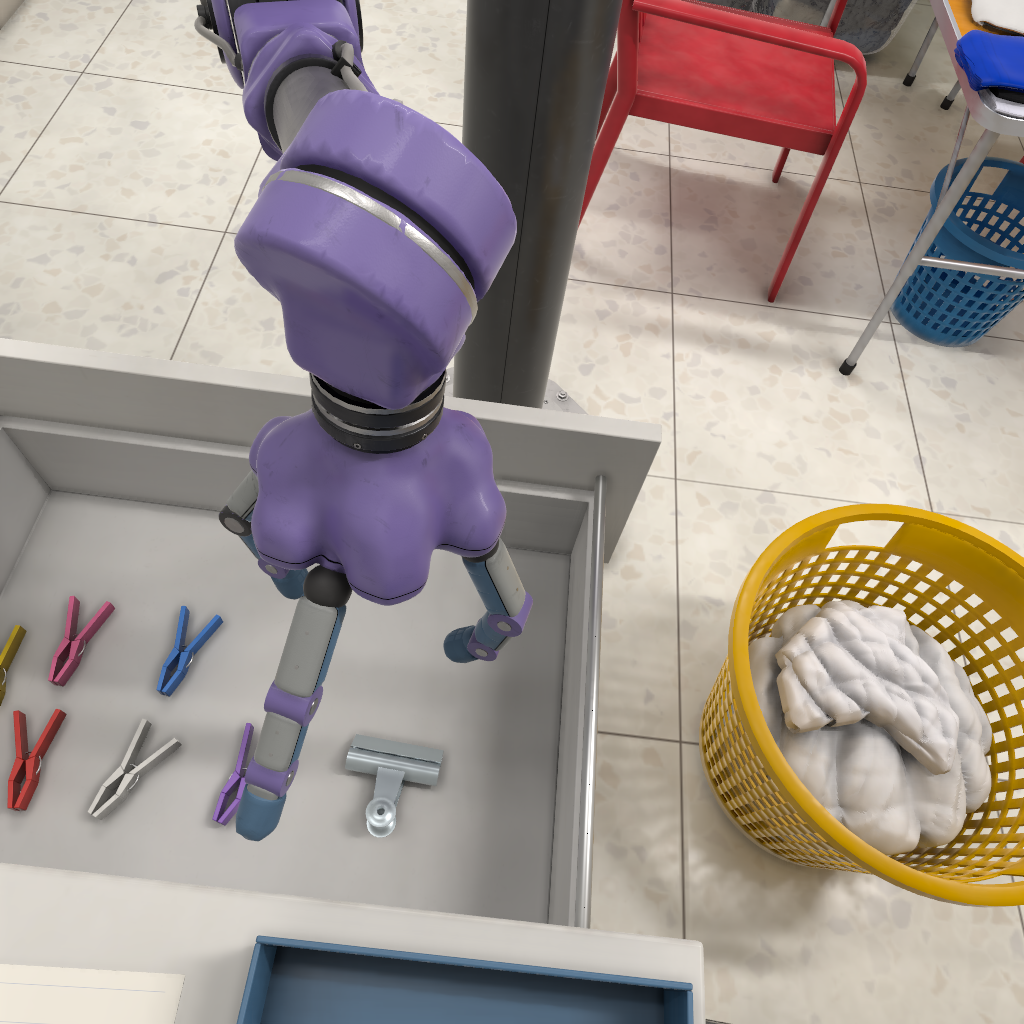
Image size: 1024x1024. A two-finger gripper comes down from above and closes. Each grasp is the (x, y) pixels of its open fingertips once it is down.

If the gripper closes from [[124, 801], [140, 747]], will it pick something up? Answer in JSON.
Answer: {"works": false, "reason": "too_narrow"}

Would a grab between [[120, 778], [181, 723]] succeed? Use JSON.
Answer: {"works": false, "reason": "finger_hits_object"}

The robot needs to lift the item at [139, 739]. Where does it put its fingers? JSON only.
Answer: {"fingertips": [[111, 761], [153, 787]]}

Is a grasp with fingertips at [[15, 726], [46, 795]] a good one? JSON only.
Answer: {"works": false, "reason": "finger_hits_object"}

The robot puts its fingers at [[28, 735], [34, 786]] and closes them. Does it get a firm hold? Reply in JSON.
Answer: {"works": false, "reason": "too_narrow"}

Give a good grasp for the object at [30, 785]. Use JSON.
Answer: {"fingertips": [[3, 761], [60, 759]]}

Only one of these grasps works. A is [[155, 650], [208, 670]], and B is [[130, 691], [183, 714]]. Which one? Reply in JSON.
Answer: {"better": "A", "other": "slips"}

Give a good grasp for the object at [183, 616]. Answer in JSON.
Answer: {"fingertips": [[162, 648], [208, 660]]}

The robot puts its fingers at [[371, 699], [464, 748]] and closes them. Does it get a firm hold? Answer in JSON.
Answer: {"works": false, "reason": "misses"}

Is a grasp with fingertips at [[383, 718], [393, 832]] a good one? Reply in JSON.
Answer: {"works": false, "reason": "slips"}

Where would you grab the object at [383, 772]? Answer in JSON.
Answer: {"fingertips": [[359, 793], [457, 764]]}

